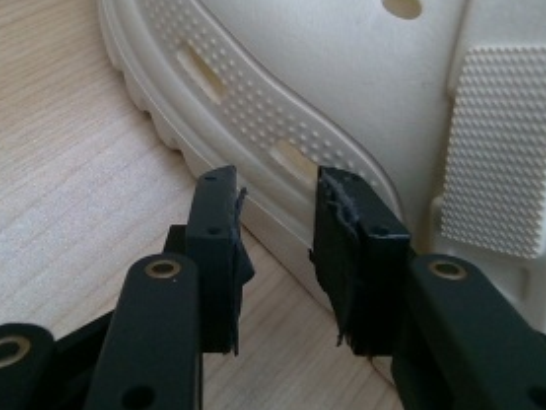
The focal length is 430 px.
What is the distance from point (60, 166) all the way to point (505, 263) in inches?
4.60

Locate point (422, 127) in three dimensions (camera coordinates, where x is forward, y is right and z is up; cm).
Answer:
(8.2, 2.8, 1.5)

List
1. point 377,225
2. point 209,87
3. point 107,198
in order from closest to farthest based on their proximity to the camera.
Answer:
point 377,225 < point 209,87 < point 107,198

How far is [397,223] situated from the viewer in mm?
74

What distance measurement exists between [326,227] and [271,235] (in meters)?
0.031

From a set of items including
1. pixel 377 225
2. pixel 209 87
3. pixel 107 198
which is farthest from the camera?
pixel 107 198

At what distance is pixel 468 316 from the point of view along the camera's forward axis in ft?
0.209

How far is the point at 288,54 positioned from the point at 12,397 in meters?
0.072

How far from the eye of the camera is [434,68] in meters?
0.087

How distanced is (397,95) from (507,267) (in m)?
0.039

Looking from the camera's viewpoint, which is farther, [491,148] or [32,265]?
[32,265]

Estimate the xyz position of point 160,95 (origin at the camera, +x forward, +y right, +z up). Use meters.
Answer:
(0.110, -0.030, 0.029)

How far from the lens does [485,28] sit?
0.257 feet

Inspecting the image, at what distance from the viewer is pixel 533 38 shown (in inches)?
2.93

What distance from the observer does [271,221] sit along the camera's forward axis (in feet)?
0.362

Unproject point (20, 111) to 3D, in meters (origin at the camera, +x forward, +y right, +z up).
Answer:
(0.125, -0.078, 0.029)

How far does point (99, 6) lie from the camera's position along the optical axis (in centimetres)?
13.1

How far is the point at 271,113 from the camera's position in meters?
0.090

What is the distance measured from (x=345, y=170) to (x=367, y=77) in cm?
2.1

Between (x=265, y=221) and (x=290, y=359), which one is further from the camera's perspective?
(x=290, y=359)

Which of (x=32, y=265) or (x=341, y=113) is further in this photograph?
(x=32, y=265)

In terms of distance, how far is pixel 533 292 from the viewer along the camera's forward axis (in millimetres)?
77
